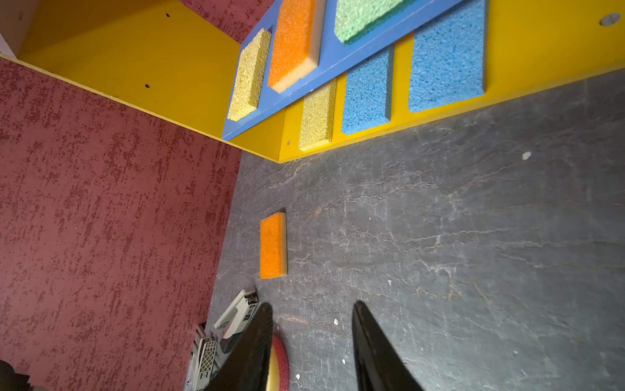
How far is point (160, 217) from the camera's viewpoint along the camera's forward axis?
620mm

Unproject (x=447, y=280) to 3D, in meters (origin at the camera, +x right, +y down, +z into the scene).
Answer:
(0.145, 0.086, 0.227)

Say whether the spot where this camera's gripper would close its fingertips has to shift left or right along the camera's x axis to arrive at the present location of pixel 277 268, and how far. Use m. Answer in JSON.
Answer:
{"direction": "left", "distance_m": 0.057}

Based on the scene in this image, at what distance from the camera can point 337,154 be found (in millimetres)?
386

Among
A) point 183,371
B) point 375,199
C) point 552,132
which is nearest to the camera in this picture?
point 552,132

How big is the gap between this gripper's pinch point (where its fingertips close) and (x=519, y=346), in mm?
206

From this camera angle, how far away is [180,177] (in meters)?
0.653

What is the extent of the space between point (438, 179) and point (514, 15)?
16.6cm

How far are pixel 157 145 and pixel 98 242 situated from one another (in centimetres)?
26.8

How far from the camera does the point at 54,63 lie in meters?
0.284

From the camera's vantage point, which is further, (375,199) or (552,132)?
(375,199)

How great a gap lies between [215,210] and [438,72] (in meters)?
0.678

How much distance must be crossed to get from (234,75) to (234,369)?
487 millimetres

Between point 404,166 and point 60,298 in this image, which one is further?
point 60,298

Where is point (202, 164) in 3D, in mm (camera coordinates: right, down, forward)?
(-332, -79, 695)

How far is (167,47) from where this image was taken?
371 millimetres

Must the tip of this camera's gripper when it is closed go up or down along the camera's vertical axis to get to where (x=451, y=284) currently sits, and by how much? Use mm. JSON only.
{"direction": "down", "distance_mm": 38}

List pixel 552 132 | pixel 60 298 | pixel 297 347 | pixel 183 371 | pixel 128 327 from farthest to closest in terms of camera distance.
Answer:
pixel 183 371, pixel 128 327, pixel 60 298, pixel 297 347, pixel 552 132

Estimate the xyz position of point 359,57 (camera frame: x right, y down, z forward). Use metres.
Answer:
(0.046, -0.111, 0.195)

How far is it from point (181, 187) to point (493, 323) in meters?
0.723

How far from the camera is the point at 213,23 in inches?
20.75

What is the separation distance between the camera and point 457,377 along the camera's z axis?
206 mm

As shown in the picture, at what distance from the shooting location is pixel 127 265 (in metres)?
0.569

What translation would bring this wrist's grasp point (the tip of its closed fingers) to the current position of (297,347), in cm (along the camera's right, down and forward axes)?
(-1.8, 18.9, 26.5)

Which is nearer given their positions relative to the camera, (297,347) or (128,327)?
(297,347)

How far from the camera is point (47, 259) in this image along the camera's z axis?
480mm

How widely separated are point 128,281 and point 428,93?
0.761m
